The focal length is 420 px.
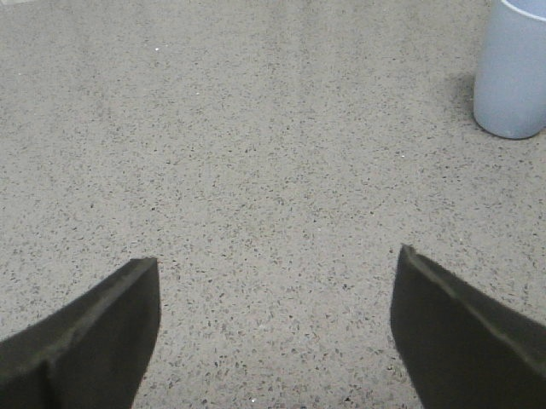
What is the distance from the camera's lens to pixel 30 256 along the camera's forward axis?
295mm

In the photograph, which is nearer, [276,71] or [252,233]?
[252,233]

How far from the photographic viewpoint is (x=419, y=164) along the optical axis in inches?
12.82

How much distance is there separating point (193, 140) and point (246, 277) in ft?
0.478

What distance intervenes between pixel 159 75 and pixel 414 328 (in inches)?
15.60

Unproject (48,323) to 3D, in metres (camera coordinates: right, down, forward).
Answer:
(-0.040, 0.025, 0.075)

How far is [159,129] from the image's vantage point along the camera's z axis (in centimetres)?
37.7

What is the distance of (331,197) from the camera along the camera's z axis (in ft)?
1.017

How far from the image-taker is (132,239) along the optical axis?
29.8 centimetres

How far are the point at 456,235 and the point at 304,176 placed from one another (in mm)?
116

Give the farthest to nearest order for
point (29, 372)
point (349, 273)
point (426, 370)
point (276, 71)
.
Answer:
point (276, 71) > point (349, 273) > point (426, 370) > point (29, 372)

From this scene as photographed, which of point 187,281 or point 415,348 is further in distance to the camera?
point 187,281

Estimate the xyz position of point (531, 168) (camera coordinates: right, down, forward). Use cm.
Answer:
(19.2, -1.3, 31.5)

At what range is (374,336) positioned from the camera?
24.0 cm

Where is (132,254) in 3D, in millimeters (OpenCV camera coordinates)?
(-97, 47, 290)

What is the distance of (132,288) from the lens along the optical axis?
0.094 m

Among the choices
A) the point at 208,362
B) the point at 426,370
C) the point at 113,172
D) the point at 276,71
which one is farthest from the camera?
the point at 276,71

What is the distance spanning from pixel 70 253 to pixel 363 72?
304mm

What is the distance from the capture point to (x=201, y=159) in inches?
13.65

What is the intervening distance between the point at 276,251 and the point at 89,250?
0.131m

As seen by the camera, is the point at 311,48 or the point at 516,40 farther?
the point at 311,48

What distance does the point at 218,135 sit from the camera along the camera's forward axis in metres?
0.365
